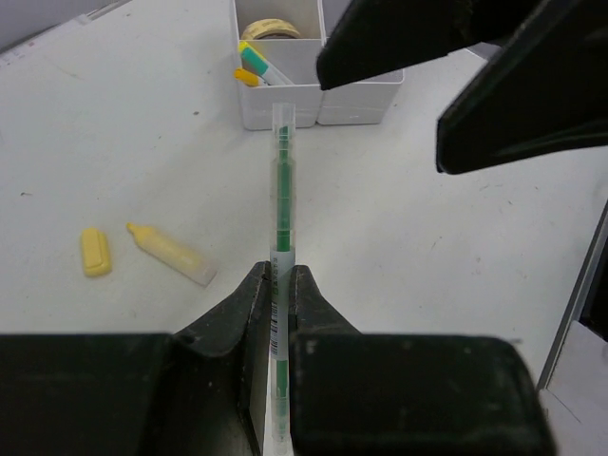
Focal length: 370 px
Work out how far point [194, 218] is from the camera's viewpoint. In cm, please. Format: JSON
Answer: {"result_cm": 39.8}
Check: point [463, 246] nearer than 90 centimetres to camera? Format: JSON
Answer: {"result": true}
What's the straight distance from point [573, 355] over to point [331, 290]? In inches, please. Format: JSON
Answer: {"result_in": 10.3}
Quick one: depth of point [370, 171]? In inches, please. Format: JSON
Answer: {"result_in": 18.0}
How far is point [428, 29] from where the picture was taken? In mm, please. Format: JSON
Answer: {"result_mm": 147}
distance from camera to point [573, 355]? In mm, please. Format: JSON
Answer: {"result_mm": 385}
